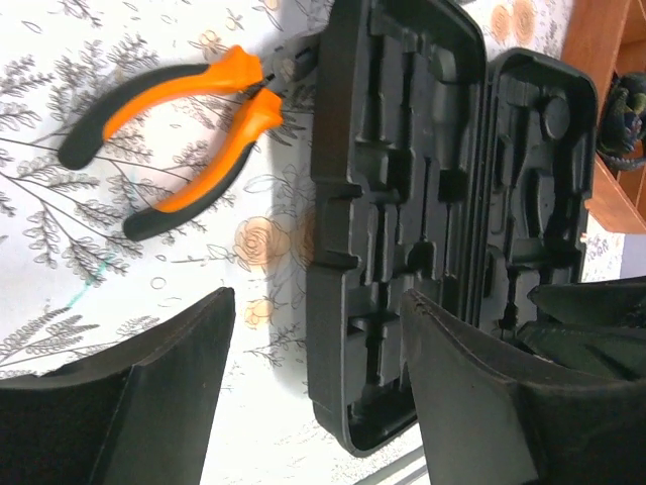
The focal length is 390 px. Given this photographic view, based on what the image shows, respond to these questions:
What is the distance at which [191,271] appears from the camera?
189 mm

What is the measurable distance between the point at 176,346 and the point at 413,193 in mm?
174

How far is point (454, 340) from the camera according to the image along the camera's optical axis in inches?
3.70

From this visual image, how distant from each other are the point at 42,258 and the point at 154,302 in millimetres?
48

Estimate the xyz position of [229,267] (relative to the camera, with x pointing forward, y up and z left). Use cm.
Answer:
(20.1, -1.0, 4.9)

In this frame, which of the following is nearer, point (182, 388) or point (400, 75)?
point (182, 388)

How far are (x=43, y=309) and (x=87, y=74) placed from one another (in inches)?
3.73

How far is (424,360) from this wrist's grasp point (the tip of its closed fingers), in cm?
4.9

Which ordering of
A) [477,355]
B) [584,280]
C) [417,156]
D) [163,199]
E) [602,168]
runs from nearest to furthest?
1. [477,355]
2. [163,199]
3. [417,156]
4. [602,168]
5. [584,280]

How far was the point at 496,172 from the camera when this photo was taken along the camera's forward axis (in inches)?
12.22

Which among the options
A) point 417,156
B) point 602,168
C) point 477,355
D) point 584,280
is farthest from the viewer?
point 584,280

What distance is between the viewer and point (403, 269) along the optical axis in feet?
0.827

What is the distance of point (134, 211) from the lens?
17.0cm

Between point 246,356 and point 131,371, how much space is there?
145mm

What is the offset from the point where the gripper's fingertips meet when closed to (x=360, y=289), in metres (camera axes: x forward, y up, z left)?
(0.070, -0.005, -0.023)

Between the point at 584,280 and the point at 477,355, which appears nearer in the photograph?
the point at 477,355

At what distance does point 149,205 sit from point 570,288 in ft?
0.891

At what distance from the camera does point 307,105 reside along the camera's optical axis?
0.218 meters

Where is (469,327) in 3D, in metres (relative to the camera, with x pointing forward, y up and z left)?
(0.103, -0.021, -0.038)

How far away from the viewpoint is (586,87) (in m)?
0.329

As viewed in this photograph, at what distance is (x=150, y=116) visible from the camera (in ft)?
0.556

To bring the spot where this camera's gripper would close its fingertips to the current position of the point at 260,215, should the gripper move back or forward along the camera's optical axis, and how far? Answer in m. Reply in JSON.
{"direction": "forward", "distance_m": 0.060}

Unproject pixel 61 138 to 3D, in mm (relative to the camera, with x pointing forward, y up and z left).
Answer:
(151, 42, 103)

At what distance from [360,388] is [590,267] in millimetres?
467

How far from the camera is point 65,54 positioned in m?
0.148

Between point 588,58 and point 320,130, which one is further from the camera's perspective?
point 588,58

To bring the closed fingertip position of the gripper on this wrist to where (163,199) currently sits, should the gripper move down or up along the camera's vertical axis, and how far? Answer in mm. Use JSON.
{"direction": "up", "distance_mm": 40}
